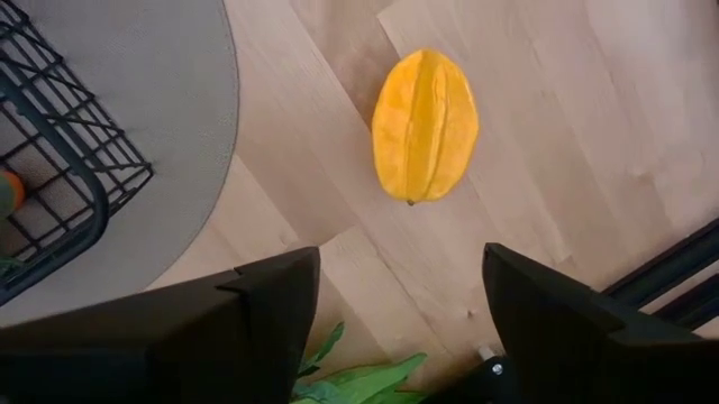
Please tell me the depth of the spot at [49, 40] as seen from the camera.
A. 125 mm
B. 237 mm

B. 237 mm

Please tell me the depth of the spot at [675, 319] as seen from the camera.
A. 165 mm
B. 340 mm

B. 340 mm

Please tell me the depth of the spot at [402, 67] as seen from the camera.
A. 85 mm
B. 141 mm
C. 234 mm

C. 234 mm

